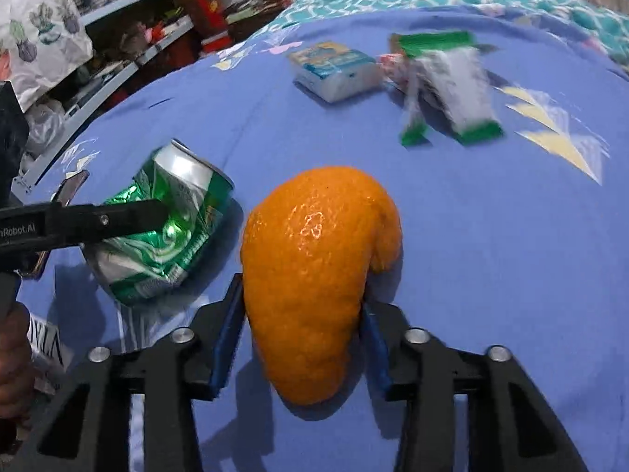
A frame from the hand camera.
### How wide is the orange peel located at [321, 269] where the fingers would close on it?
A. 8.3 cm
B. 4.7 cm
B

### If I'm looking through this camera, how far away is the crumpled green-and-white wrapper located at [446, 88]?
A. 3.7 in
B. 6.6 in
B

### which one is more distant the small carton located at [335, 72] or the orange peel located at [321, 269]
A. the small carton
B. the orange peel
A

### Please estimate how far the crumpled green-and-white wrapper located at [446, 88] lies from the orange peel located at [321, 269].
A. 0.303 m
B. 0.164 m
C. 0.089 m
B

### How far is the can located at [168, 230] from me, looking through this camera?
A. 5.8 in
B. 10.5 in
A

